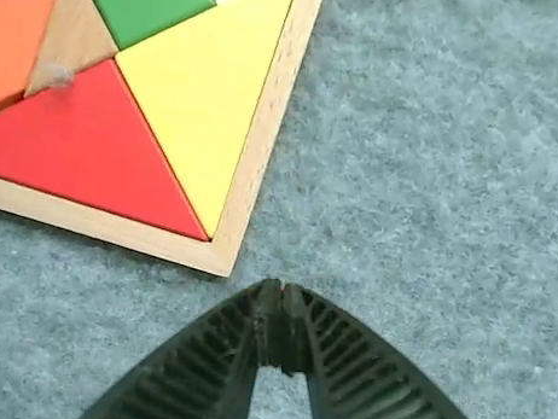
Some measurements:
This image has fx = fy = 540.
Measured from the camera, pixel (408, 19) is 19 cm away.
Measured from the camera, pixel (442, 220) is 20 cm away.
Measured from the camera, pixel (77, 277) is 20 cm away.
Measured from the camera, pixel (208, 163) is 19 cm away.
